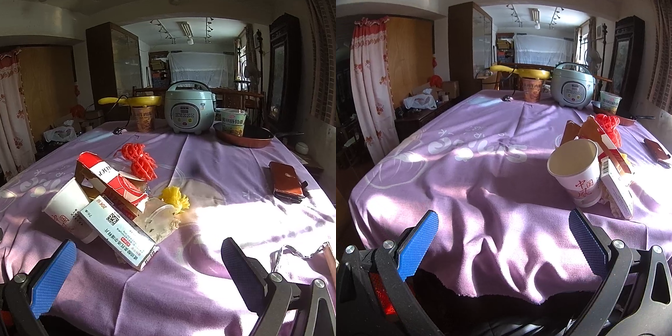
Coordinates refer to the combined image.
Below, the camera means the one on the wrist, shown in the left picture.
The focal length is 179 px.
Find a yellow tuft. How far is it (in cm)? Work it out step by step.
Position in the image: (176, 196)
Edge pixels: (164, 188), (188, 209)
Span in the image = sqrt((188 - 164)**2 + (209 - 188)**2) = 32 px
True span ~ 5.6 cm
Distance from the camera = focal length * true span / span in the image = 179 * 5.6 / 32 = 31.3 cm
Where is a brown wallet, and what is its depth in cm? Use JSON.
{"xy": [287, 181], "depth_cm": 32.1}
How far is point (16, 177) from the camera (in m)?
0.480
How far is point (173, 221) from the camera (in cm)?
28.5
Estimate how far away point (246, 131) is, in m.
0.617
